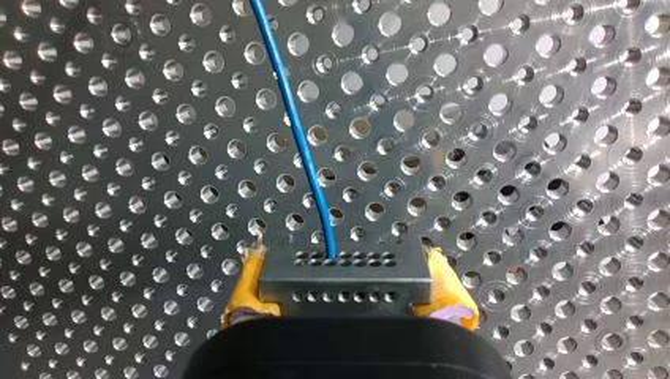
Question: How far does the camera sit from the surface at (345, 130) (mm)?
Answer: Approximately 216 mm

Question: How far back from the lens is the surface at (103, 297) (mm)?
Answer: Approximately 268 mm

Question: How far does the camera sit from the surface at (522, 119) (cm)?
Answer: Approximately 20 cm

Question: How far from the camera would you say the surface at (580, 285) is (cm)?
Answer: Approximately 22 cm

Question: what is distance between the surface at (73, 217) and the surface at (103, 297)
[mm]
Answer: Approximately 48 mm

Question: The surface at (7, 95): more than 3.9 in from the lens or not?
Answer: Yes

